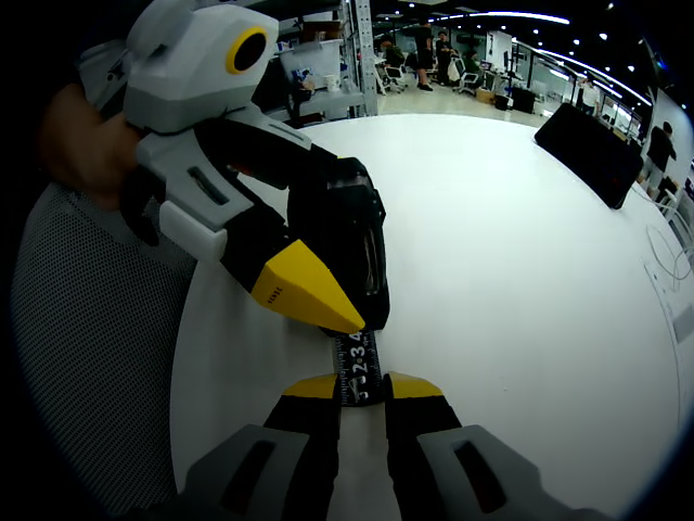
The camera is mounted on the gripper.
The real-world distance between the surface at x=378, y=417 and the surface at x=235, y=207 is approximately 128 mm.
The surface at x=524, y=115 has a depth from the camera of 2688 mm.
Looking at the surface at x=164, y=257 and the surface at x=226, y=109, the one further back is the surface at x=164, y=257.
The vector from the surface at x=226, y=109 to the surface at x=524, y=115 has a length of 4915 mm.
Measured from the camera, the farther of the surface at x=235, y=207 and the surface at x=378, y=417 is the surface at x=378, y=417.
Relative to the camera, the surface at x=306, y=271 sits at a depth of 88 mm.
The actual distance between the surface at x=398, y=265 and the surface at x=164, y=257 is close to 234 mm.
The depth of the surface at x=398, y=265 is 170 mm.
